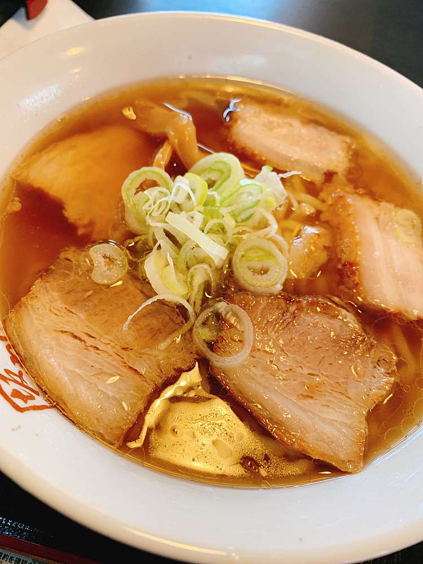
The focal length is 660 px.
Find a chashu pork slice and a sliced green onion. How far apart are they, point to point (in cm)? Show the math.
Chashu pork slice: at (96, 346), depth ≈ 24.8 cm
Sliced green onion: at (141, 195), depth ≈ 26.7 cm
Difference across the image ≈ 6.1 cm
Depth difference = 26.7 - 24.8 = 1.9 cm
Total distance = sqrt(difference across the image^2 + depth difference^2) = sqrt(6.1^2 + 1.9^2) = 6.4 cm
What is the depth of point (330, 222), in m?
0.296
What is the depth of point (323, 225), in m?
0.296
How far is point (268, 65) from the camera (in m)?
0.325
